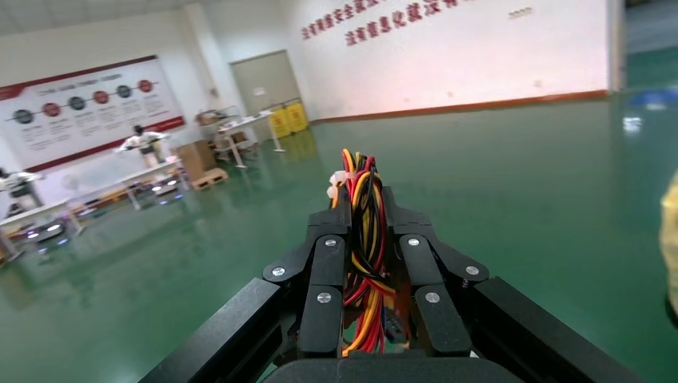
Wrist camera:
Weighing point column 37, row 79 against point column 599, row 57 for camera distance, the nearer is point column 599, row 57.
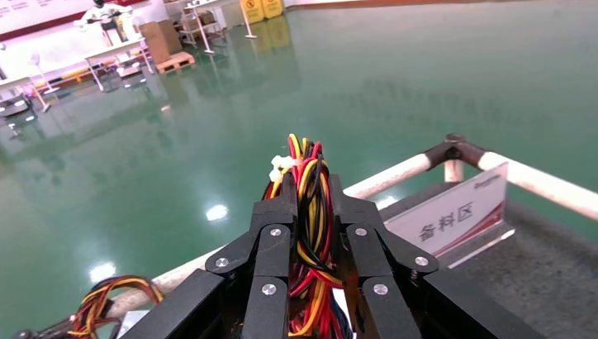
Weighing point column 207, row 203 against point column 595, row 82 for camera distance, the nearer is point column 207, row 203.
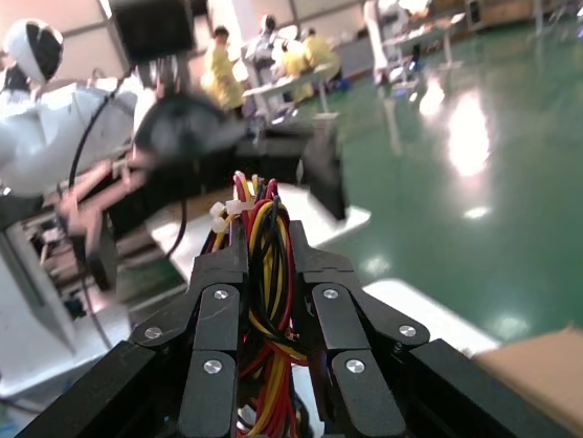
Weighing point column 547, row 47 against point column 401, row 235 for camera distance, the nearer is point column 401, row 235.
